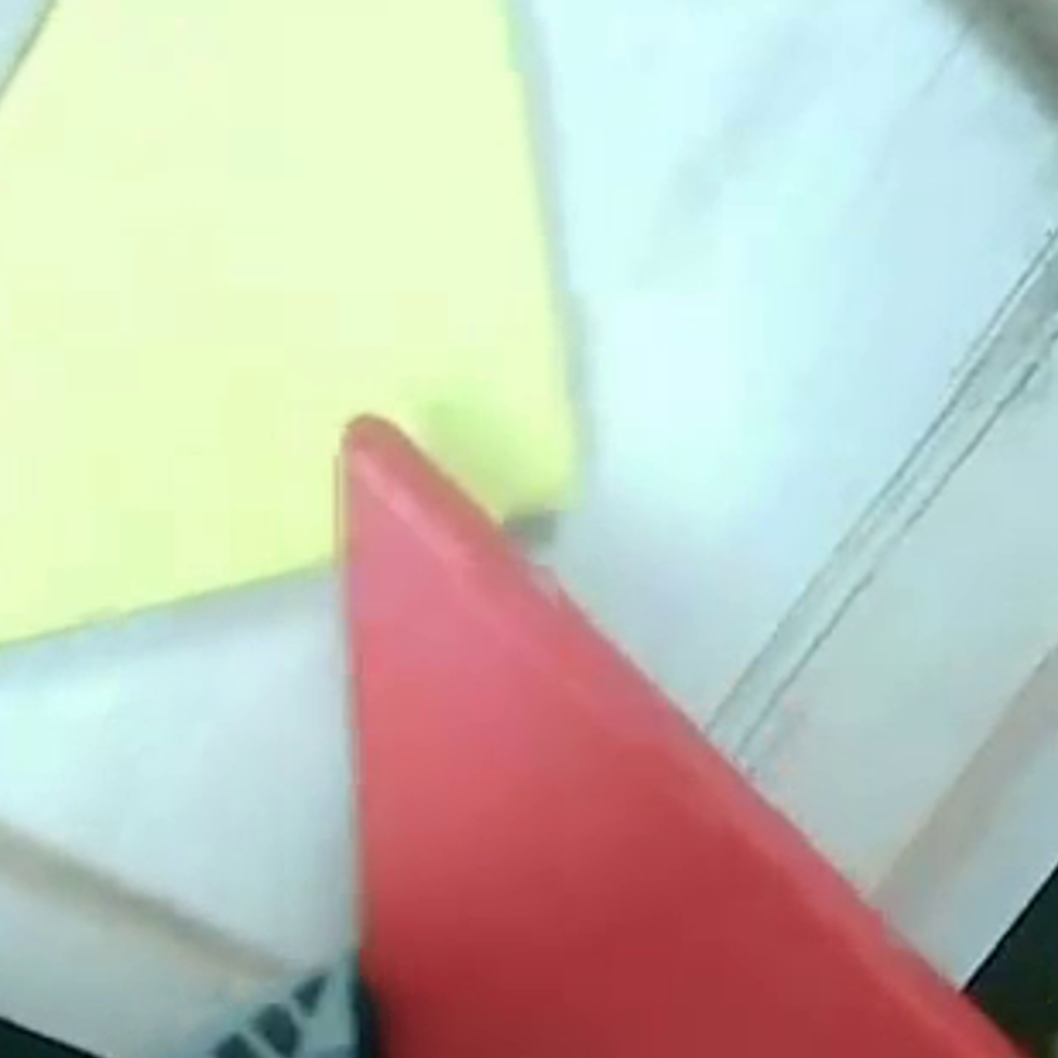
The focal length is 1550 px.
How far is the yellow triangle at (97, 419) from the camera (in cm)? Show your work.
True size ≈ 3.6 cm
Endpoints: (10, 84), (146, 605)
Size in the image = √((146 − 10)² + (605 − 84)²) = 538 px
Distance from the camera = focal length × true size ÷ size in the image = 1550 × 3.6 ÷ 538 = 10.4 cm
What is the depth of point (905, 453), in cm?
13.8
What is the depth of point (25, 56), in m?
0.103
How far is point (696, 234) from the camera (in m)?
0.126
